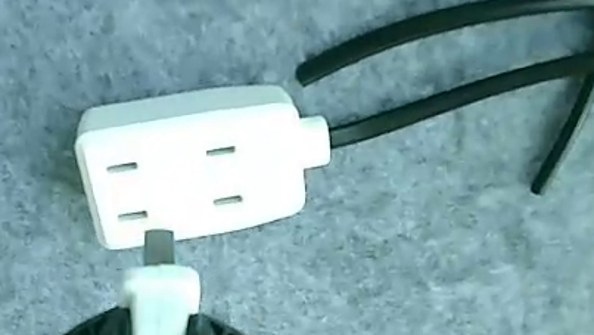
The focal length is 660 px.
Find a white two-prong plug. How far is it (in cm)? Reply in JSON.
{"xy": [159, 300], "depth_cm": 12.6}
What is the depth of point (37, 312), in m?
0.192
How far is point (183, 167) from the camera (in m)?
0.147
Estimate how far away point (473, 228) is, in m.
0.175
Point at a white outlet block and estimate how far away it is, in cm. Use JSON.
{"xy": [190, 166], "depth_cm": 14.7}
